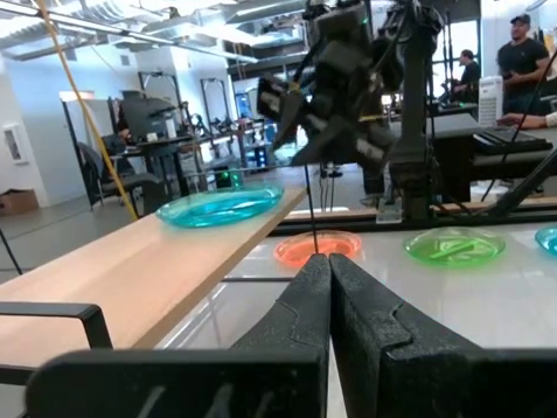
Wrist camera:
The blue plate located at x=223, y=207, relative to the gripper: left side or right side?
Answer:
left
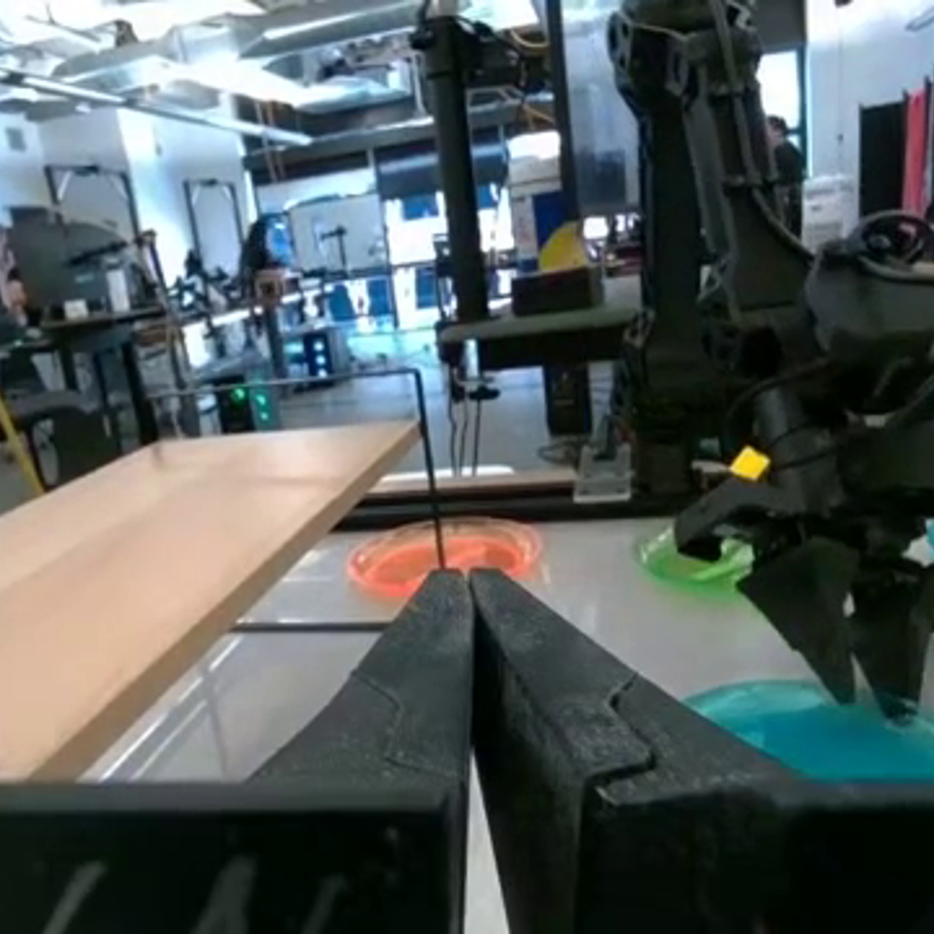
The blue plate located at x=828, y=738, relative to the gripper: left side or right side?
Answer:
right
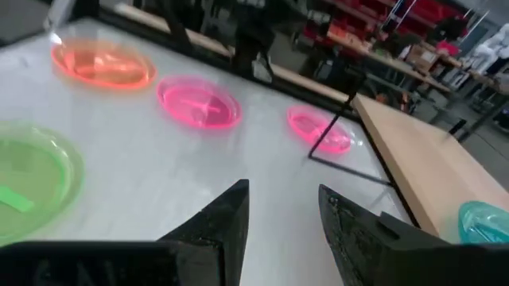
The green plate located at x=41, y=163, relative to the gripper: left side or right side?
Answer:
left
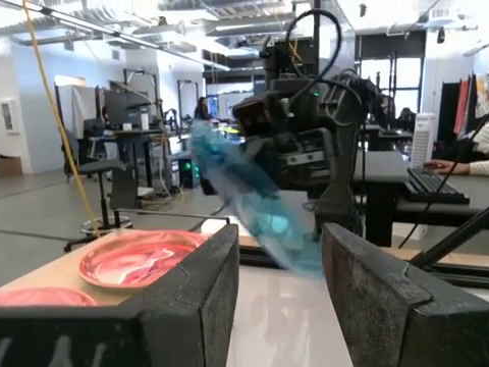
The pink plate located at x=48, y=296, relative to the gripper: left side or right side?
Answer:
left
